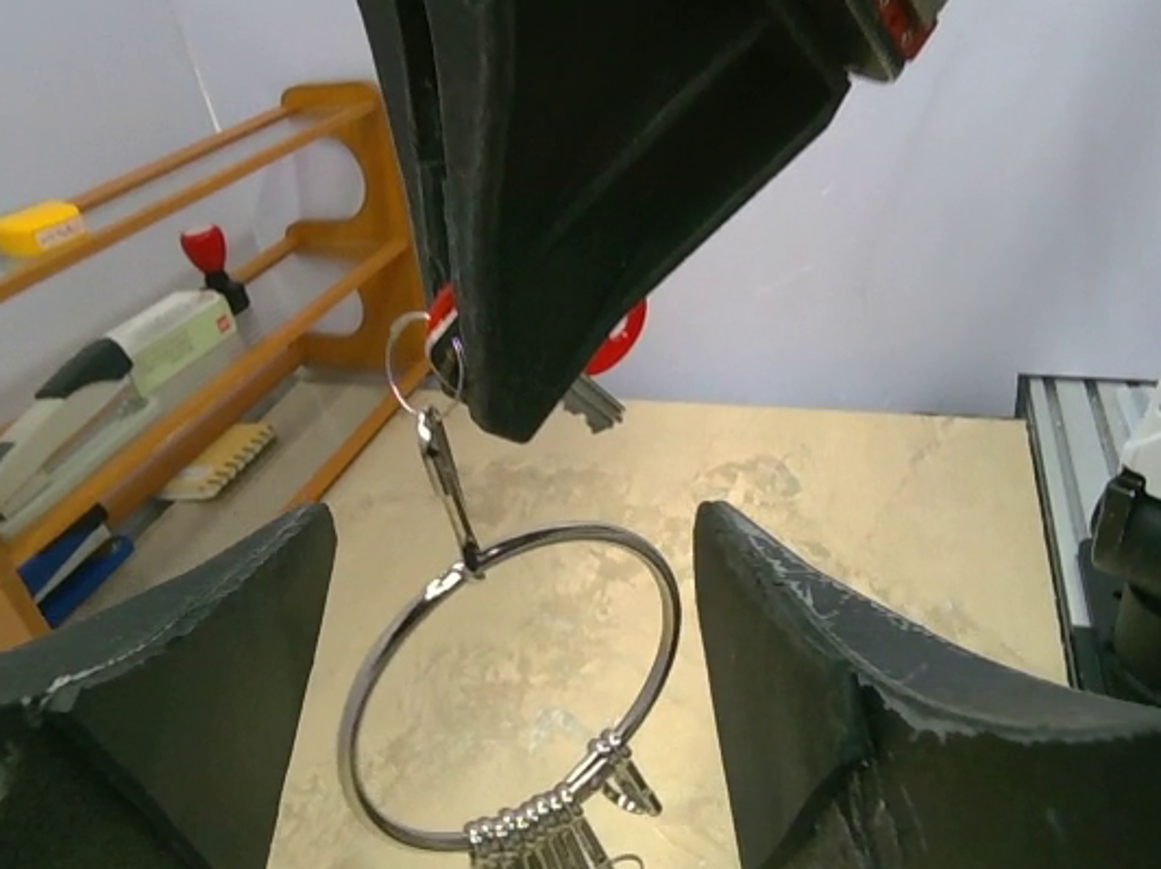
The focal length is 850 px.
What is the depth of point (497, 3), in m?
0.096
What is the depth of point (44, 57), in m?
0.674
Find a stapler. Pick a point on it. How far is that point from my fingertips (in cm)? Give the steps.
Where the fingertips would meet: at (510, 522), depth ≈ 14.8 cm
Stapler: at (133, 373), depth ≈ 59.8 cm
Forward = object depth - fingertip depth = 59.8 - 14.8 = 45.0 cm
Right of the fingertips ≈ -29.3 cm
Down from the fingertips ≈ -2.9 cm
Total distance = √(forward² + right² + down²) = √(45.0² + (-29.3)² + (-2.9)²) = 53.8 cm
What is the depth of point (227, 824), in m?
0.099
